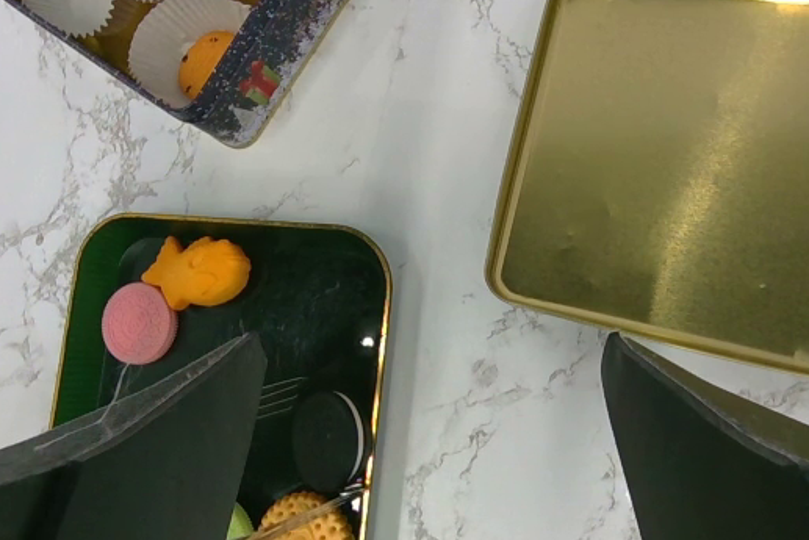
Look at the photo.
**Question:** Would the fish-shaped orange cookie at (205, 274) be too wide to fit between fingers spread 0.02 m apart?
**Answer:** yes

**Question:** Is it left or right that the fish-shaped orange cookie at (205, 274) needs to move in order to be horizontally centred in the image?
**Answer:** right

**Question:** Could you work out how the fish-shaped orange cookie at (205, 274) must move to reach the pink cookie at (138, 321), in terms of the camera's left/right, up/down and forward/back?
**Answer:** 0.044 m left; 0.026 m down; 0.019 m forward

